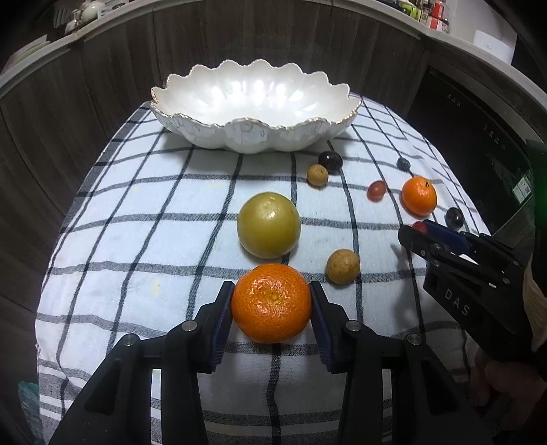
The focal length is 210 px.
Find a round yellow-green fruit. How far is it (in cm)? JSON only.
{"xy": [269, 225], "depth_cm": 13.7}
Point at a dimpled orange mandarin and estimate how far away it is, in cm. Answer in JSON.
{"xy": [272, 303], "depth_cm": 9.2}
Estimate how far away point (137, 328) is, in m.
0.12
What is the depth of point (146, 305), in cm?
13.3
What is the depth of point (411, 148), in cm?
27.9
